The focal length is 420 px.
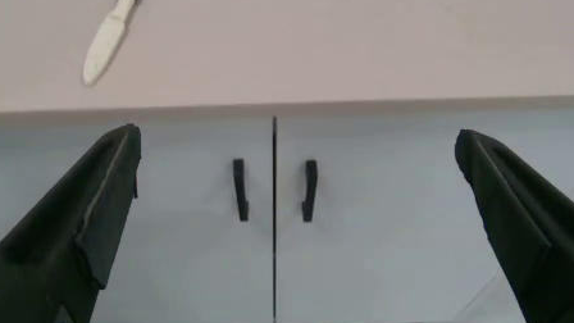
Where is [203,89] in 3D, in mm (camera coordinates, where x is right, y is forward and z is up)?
(-84, 411, 72)

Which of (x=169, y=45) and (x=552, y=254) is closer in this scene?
(x=552, y=254)

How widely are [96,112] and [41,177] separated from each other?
12.8 cm

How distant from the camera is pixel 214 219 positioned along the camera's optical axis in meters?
0.571

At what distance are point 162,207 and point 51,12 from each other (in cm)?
27.5

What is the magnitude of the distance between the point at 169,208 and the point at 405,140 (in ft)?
1.000

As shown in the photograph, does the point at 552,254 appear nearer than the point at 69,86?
Yes

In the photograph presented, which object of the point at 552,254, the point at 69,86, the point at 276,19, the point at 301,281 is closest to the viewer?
the point at 552,254

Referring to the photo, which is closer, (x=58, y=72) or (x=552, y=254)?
(x=552, y=254)

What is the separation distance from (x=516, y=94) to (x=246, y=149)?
28.6 cm

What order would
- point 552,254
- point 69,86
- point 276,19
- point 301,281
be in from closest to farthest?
point 552,254
point 69,86
point 276,19
point 301,281

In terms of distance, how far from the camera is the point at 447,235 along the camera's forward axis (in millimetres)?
639

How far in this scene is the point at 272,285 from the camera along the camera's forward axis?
0.749 meters

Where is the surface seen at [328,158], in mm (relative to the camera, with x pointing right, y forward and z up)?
(47, 493, 4)

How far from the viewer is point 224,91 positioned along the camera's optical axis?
1.349ft

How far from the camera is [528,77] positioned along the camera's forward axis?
0.445 m

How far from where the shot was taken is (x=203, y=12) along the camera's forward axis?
19.74 inches

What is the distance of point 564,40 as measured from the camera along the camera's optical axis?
0.489 metres

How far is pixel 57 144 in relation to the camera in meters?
0.407

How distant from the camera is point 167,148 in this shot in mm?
446

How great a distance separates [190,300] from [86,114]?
19.70 inches

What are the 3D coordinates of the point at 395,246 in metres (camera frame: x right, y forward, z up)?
(0.166, 0.659, -0.132)

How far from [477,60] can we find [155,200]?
41.0 centimetres
